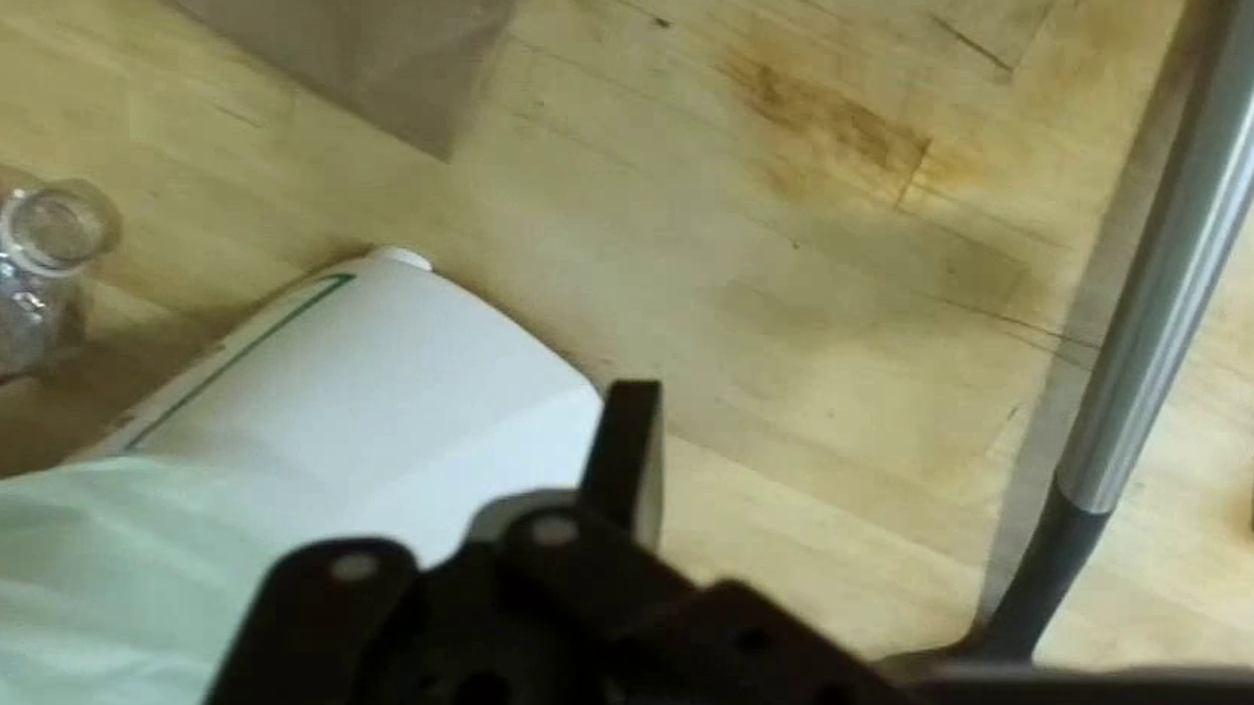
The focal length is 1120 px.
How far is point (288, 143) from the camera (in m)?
0.35
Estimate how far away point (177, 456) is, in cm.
27.1
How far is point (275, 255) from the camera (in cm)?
38.1
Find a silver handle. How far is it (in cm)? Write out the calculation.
Pixel: (1181, 253)
Edge pixels: (1153, 202), (1238, 232)
Apparent span = sqrt((1238 - 1153)^2 + (232 - 202)^2) = 90 px
Actual span ≈ 2.0 cm
Distance = focal length * actual span / apparent span = 1120 * 2.0 / 90 = 24.9 cm
